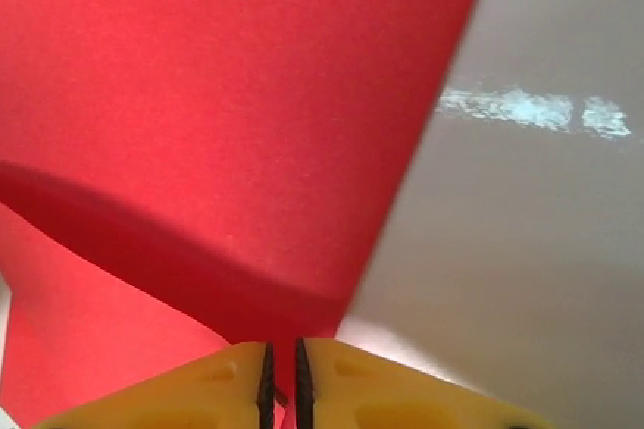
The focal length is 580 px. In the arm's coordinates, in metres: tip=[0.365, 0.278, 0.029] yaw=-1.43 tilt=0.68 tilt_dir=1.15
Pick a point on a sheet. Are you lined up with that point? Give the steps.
Sheet: at (244, 16)
Spot straight below the gripper: (337, 332)
Offset right in the image: about -0.017 m
Offset up in the image: about 0.058 m
Image right, in the arm's axes = (cos(yaw), sin(yaw)) = (cos(-1.43), sin(-1.43)) = (0.140, -0.990)
Image up, in the arm's axes = (-sin(yaw), cos(yaw)) = (0.990, 0.140)
Move = offset right * image right + offset up * image up = -0.017 * (0.140, -0.990) + 0.058 * (0.990, 0.140) = (0.055, 0.025) m
Target = tip + move = (0.365, 0.278) + (0.055, 0.025) = (0.420, 0.303) m
Distance to move = sqrt(0.055^2 + 0.025^2) = 0.060 m
Lined up (within 0.02 m)? 0.060 >= 0.02, so no
